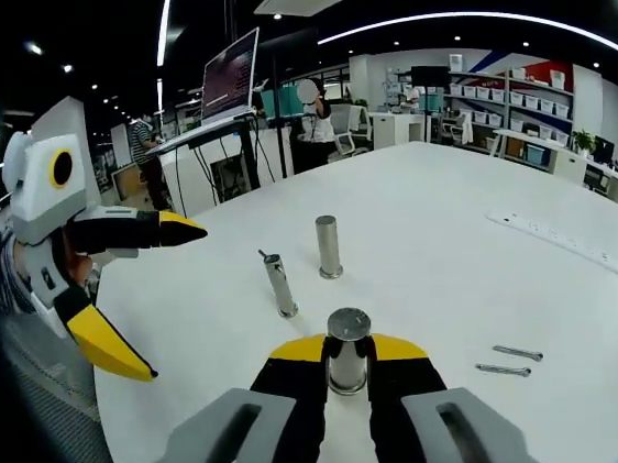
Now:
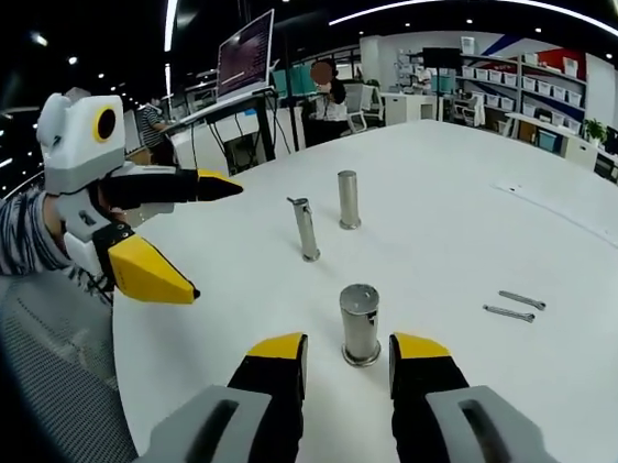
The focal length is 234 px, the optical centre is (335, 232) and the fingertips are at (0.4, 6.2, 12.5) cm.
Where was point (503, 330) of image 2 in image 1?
[497, 389]
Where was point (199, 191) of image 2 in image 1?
[162, 237]
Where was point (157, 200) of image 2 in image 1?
[121, 246]
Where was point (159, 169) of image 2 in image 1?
[122, 212]
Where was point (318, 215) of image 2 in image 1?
[297, 260]
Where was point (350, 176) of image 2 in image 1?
[329, 224]
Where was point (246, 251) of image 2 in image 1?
[218, 301]
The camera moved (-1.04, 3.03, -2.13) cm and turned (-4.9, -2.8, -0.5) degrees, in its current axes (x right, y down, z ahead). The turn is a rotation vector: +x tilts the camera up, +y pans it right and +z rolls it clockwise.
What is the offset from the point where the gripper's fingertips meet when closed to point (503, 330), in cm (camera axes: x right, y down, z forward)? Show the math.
Match in image 1: (497, 389)
Lens distortion: too large to triangulate
Estimated depth ≈ 13.6 cm
Right of the camera ≈ 13.2 cm
Down from the camera ≈ 7.7 cm
From the fingertips = (right, down, depth) − fingertips = (13.2, 7.7, 13.6) − (0.4, 6.2, 12.5) = (12.8, 1.5, 1.1) cm
Between the fingers? no
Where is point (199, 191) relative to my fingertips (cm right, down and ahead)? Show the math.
Match in image 1: (162, 237)
Lens distortion: too large to triangulate
Estimated depth ≈ 17.7 cm
Right of the camera ≈ -11.9 cm
Down from the camera ≈ -3.6 cm
From the fingertips = (right, down, depth) − fingertips = (-11.9, -3.6, 17.7) − (0.4, 6.2, 12.5) = (-12.3, -9.8, 5.2) cm
Between the fingers? no
